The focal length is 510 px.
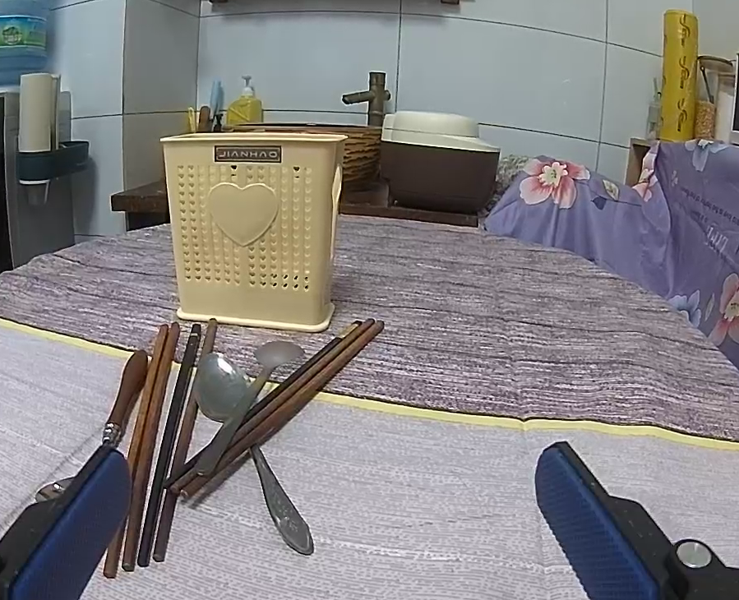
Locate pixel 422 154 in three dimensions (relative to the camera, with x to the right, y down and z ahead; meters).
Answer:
(0.099, -0.268, 0.901)

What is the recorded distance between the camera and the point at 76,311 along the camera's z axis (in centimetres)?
41.4

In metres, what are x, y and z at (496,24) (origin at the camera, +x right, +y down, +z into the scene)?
(0.366, -0.763, 1.226)

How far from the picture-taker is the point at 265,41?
1.302 metres

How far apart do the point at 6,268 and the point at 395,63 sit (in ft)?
3.674

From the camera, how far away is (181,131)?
1.310m

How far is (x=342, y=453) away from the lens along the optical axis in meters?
0.269

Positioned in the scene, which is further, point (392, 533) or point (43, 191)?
point (43, 191)

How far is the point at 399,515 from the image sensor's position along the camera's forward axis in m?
0.225

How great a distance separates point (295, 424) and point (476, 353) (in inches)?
6.51

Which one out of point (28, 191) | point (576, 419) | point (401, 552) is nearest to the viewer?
point (401, 552)

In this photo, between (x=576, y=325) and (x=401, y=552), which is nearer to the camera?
(x=401, y=552)

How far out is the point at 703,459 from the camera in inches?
10.21

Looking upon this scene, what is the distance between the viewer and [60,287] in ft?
1.517

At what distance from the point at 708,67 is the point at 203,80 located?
142.3 centimetres

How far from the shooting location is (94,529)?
0.081m

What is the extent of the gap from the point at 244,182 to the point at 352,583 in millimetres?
291

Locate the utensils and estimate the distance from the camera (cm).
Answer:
(222,385), 29.2 cm
